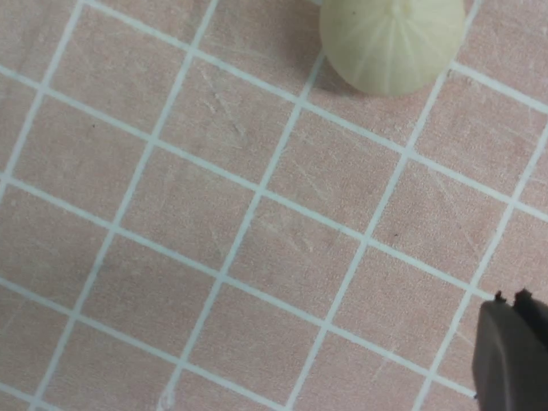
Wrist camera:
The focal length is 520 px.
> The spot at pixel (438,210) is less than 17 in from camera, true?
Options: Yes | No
Yes
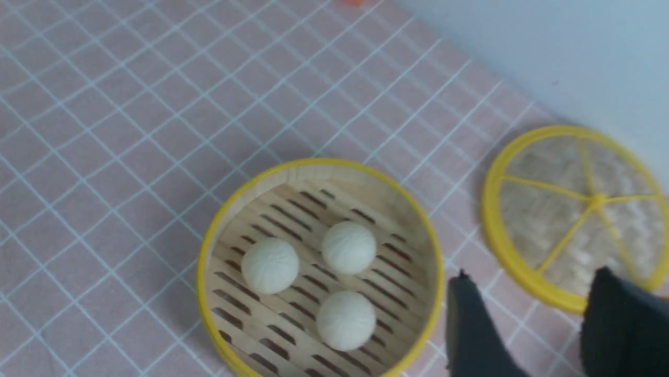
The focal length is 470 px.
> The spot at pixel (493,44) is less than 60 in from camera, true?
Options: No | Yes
Yes
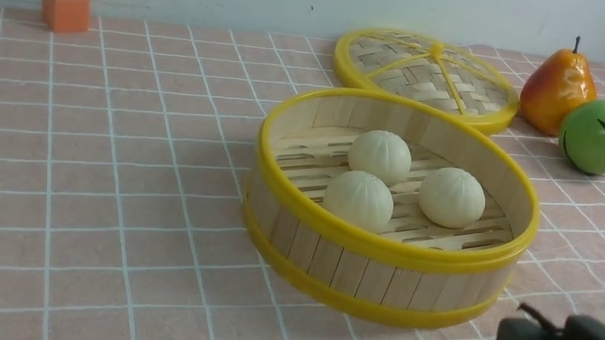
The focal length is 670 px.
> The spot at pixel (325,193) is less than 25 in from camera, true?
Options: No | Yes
Yes
